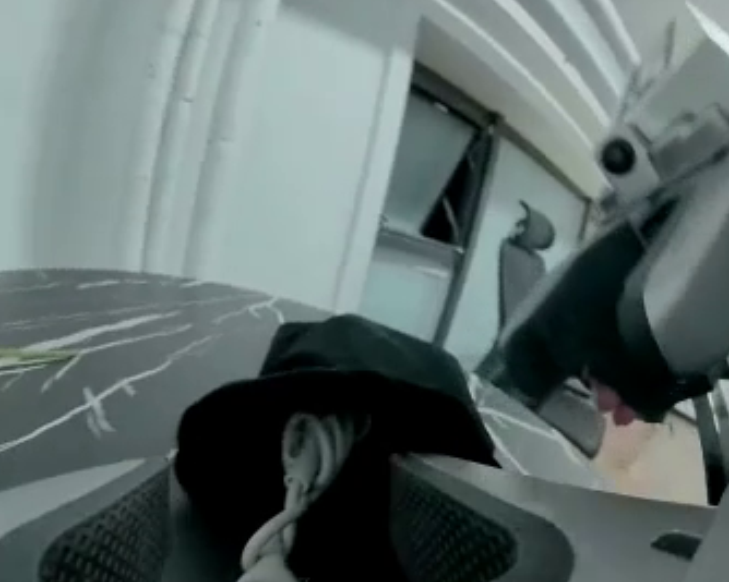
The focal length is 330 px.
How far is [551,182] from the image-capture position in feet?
7.642

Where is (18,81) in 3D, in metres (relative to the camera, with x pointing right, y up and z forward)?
(-0.671, 0.460, 0.370)

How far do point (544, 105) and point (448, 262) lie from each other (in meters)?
1.036

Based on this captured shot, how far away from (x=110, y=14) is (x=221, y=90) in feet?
1.346

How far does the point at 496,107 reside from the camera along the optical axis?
174.9 centimetres

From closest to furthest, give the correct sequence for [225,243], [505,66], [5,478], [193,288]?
[5,478] → [193,288] → [225,243] → [505,66]

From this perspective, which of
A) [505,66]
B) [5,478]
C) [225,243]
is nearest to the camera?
[5,478]

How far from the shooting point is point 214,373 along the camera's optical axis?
0.888 ft

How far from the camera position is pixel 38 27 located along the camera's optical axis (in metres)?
0.368

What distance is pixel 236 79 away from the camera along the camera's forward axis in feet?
2.129

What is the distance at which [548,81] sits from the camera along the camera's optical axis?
5.207ft

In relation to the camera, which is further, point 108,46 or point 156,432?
point 108,46

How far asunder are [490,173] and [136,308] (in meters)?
1.972

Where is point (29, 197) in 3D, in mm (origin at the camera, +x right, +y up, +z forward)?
(-803, 250, 529)

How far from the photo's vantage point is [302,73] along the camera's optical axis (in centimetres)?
90.7

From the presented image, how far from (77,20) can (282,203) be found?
2.584 ft

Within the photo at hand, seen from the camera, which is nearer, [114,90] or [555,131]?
[114,90]

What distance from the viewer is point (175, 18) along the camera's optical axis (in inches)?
20.47

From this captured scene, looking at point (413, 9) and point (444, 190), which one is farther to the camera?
point (444, 190)

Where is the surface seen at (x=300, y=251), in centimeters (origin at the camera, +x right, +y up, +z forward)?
(-20.9, 13.2, 107.6)

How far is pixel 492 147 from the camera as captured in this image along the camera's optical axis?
6.065 ft

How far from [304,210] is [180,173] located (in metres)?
0.455

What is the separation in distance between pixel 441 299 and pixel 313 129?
135.0 centimetres
